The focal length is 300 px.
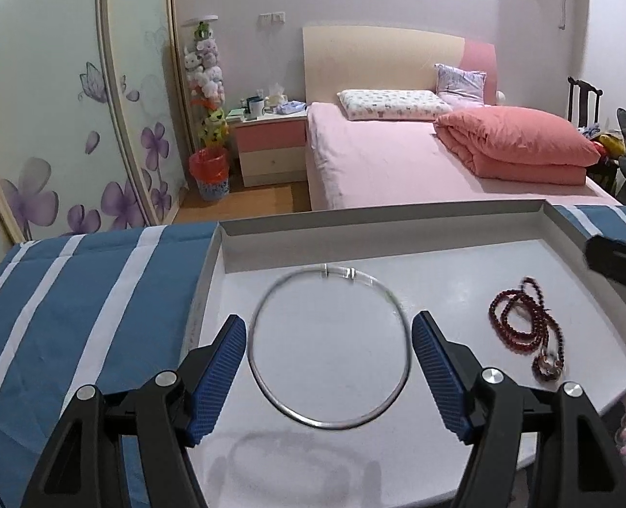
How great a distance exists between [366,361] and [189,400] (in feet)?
0.399

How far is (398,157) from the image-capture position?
1.128m

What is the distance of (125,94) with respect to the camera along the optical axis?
1.056 metres

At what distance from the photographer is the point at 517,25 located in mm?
1423

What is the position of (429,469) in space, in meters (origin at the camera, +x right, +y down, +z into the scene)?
(0.056, 0.108, 0.111)

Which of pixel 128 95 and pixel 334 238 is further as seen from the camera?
pixel 128 95

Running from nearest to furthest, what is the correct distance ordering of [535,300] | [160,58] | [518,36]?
[535,300] → [160,58] → [518,36]

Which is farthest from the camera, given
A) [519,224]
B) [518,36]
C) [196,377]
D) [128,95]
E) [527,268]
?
[518,36]

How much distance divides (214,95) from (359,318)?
1875 mm

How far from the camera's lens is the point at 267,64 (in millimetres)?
1685

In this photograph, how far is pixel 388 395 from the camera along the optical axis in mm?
148

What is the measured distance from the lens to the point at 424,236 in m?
0.243

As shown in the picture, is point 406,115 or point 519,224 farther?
point 406,115

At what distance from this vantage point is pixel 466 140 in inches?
42.09

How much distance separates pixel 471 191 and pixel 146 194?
4.787ft

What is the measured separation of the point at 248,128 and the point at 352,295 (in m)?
1.698

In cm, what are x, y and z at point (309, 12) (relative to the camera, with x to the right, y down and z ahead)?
(-5.1, -156.0, 147.4)

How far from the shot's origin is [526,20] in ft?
4.507

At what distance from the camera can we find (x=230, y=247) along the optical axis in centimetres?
23.6

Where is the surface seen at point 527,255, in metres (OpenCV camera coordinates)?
(0.197, 0.003, 0.224)

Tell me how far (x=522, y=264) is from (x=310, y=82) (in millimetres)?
1898

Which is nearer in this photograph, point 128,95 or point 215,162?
point 128,95

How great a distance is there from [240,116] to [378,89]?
93.5cm
